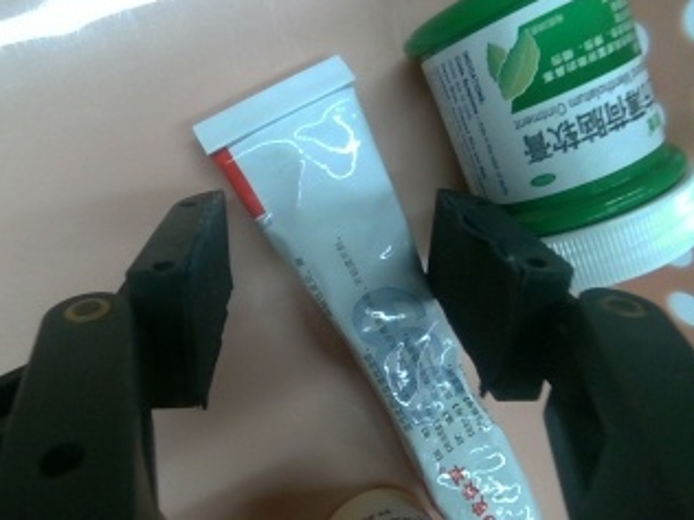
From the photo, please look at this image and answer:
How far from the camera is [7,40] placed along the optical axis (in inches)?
3.41

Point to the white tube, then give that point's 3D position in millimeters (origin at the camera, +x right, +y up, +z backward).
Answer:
[356, 325], at (2, -13, -97)

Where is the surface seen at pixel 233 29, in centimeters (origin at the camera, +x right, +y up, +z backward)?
(-2.4, 4.8, -9.8)

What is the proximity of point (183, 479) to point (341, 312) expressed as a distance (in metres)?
0.059

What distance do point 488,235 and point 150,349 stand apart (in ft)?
0.184

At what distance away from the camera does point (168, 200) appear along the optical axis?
100 millimetres

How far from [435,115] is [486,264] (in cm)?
4.9

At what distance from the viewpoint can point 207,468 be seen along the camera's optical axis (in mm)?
114

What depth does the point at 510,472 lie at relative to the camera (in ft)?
0.383

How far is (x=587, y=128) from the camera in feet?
0.273

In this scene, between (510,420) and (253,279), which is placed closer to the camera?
(253,279)

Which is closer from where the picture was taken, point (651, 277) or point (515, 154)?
point (515, 154)

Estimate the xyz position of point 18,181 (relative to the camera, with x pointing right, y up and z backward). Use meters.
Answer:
(-0.067, 0.016, -0.091)

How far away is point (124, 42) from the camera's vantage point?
9.3cm

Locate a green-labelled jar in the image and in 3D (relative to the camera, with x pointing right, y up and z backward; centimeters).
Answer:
[567,117], at (3.7, 2.4, -8.3)

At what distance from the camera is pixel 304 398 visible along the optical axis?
118 millimetres

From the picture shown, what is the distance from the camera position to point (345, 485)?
12.6cm

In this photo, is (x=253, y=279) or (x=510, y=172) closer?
(x=510, y=172)

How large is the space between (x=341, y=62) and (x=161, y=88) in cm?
3.8
